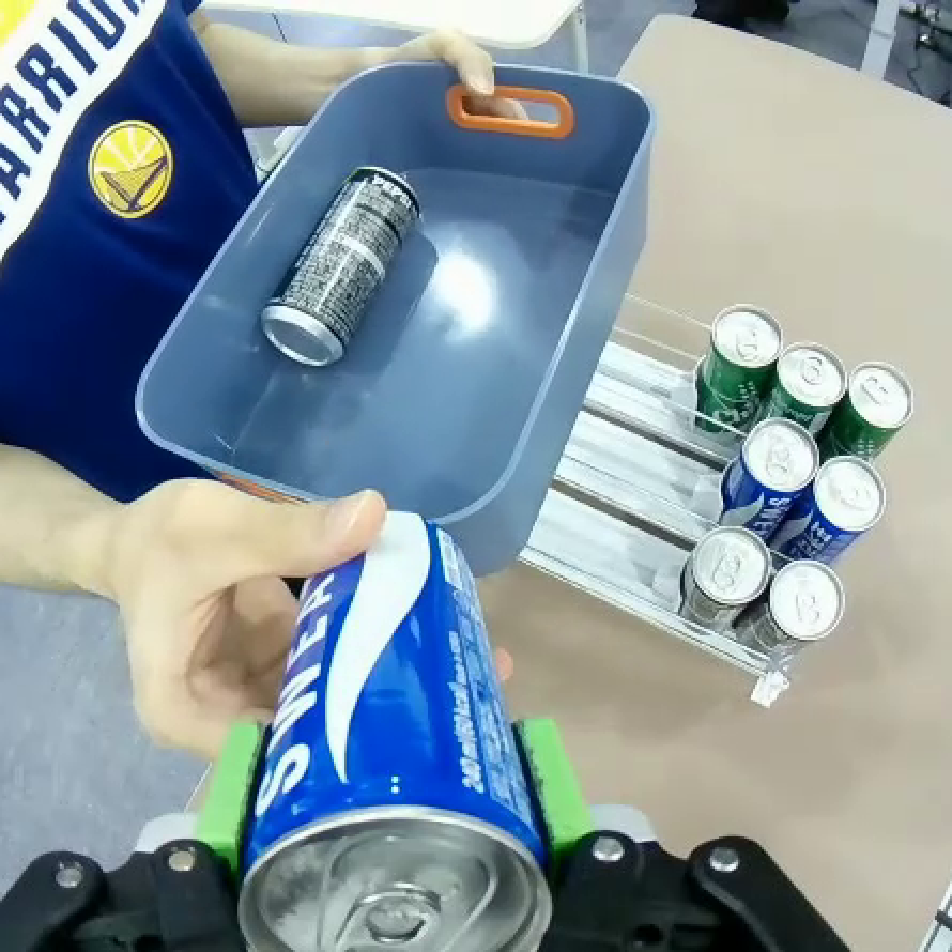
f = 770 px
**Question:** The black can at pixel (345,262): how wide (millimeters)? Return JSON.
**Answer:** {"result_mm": 52}

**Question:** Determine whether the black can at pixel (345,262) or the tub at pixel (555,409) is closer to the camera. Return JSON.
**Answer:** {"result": "tub"}

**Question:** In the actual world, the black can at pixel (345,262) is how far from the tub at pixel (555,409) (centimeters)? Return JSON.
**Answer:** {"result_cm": 17.8}

